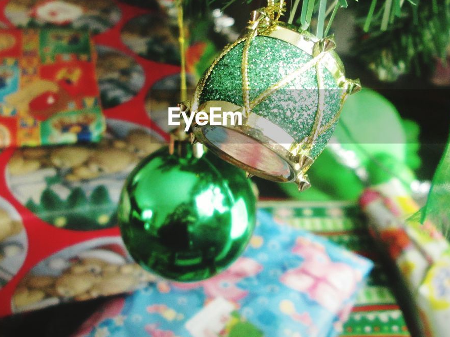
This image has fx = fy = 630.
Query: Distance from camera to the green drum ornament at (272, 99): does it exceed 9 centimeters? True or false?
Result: true
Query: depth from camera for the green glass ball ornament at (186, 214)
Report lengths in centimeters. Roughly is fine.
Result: about 24 centimeters
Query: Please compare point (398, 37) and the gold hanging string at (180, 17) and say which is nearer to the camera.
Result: the gold hanging string at (180, 17)
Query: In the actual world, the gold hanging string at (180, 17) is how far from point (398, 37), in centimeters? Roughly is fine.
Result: about 16 centimeters
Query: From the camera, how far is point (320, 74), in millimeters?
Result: about 190 millimeters
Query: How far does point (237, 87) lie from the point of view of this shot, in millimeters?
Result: about 186 millimeters
